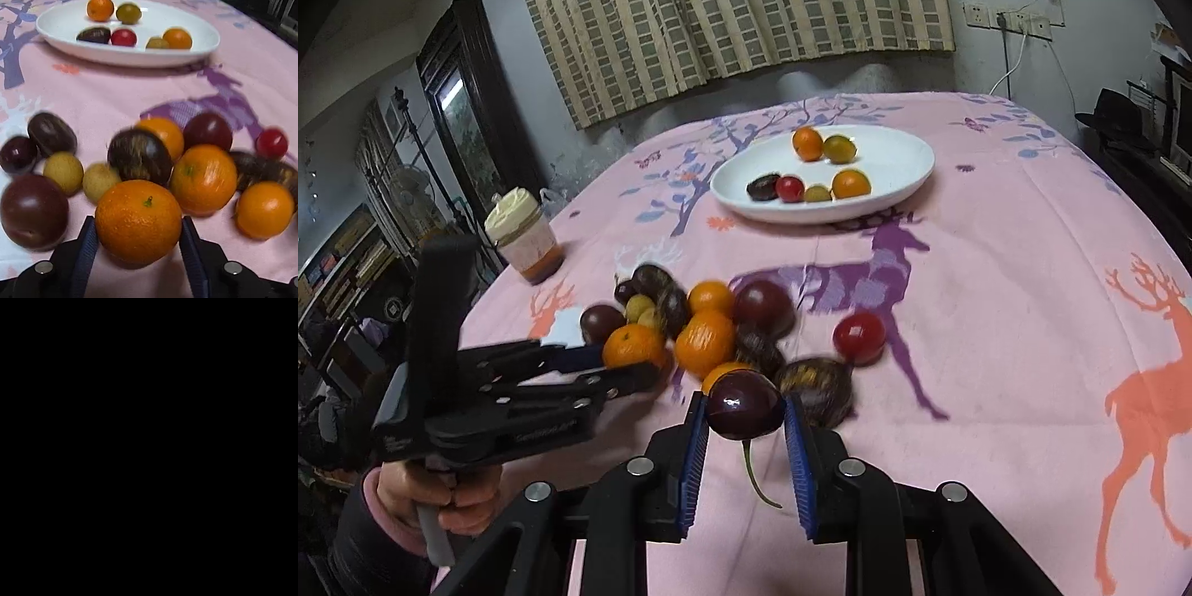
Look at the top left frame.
Question: What width must the gripper clear to close on the orange @ (139, 221)?
1: 6.4 centimeters
2: 9.9 centimeters
3: 4.1 centimeters
4: 2.6 centimeters
Answer: 3: 4.1 centimeters

Question: Tell which is farther away: the plate @ (203, 53) or the orange @ (139, 221).
1: the orange
2: the plate
Answer: 2: the plate

